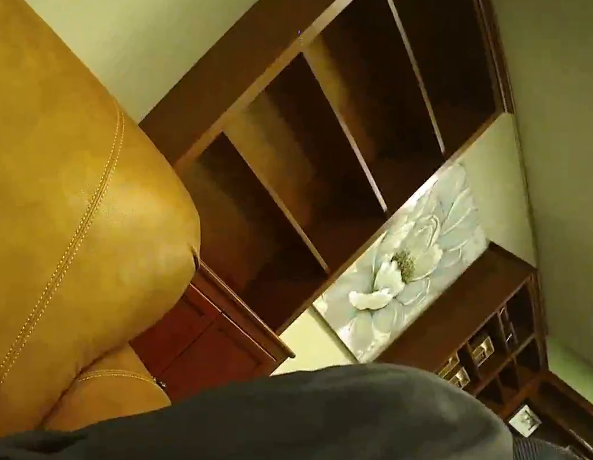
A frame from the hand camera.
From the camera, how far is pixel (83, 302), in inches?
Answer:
Around 25.2 in.
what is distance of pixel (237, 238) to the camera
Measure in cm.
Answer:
The depth is 224.6 cm.
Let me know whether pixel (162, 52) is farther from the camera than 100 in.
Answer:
no
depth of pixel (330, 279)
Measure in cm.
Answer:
Somewhere near 224.3 cm.
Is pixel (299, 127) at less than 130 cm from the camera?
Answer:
no
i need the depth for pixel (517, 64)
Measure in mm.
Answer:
About 2707 mm from the camera.
